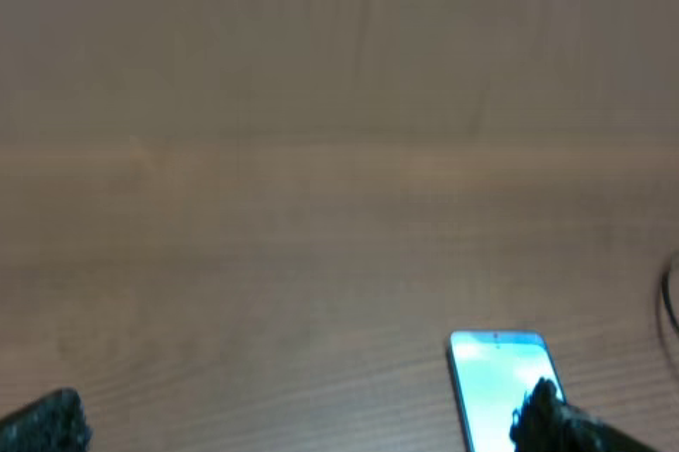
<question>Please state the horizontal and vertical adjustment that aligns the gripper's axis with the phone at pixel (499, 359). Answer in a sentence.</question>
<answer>To line the gripper up with the phone at pixel (499, 359) in its own frame, it should move 14 cm right and 15 cm down.</answer>
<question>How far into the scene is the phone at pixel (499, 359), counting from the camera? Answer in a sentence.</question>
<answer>The phone at pixel (499, 359) sits about 34 cm away.</answer>
